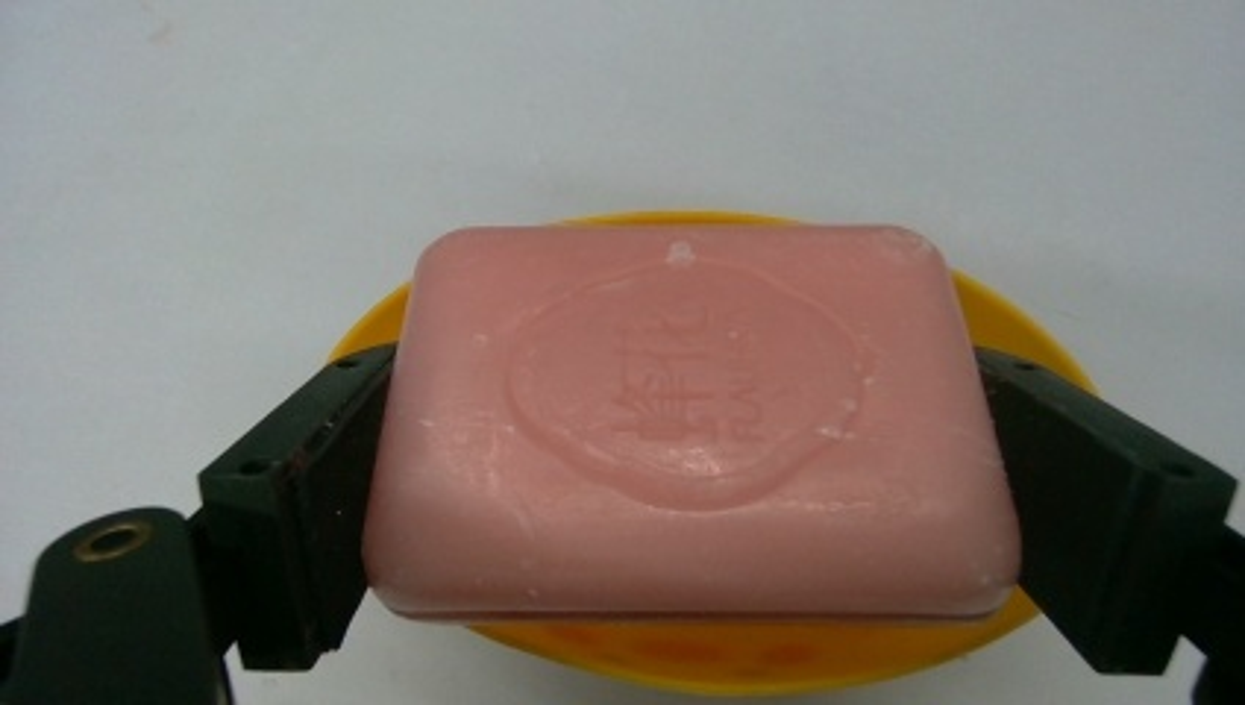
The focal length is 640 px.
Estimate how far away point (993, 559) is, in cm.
6.7
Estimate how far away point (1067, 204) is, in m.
0.17
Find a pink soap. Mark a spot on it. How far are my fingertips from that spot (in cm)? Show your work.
Where the fingertips would meet: at (672, 389), depth ≈ 11.2 cm
Pink soap: at (688, 436), depth ≈ 7.2 cm
Ahead = object depth - fingertip depth = 7.2 - 11.2 = -4.0 cm
Right of the fingertips ≈ -0.1 cm
Down from the fingertips ≈ 0.3 cm
Total distance = √(ahead² + right² + down²) = √((-4.0)² + (-0.1)² + 0.3²) = 4.0 cm
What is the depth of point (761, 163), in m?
0.18
